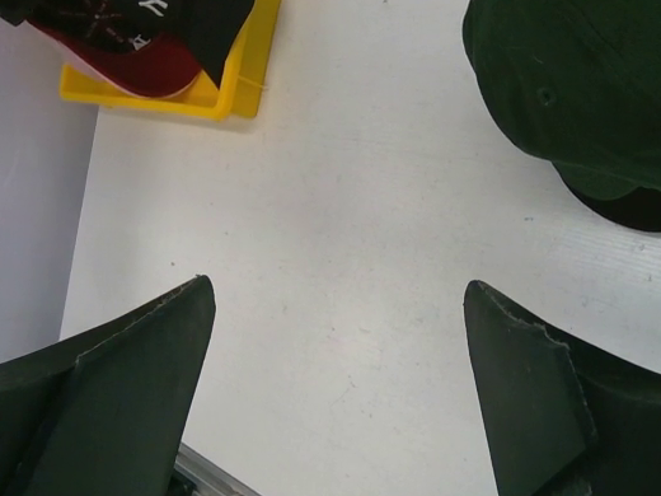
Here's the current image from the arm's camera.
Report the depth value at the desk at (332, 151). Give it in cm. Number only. 51.5
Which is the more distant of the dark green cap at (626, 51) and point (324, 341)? point (324, 341)
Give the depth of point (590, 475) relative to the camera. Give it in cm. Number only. 6.8
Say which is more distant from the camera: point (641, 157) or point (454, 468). point (454, 468)
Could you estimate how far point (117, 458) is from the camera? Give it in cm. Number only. 9.4
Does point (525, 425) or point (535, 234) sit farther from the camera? point (535, 234)
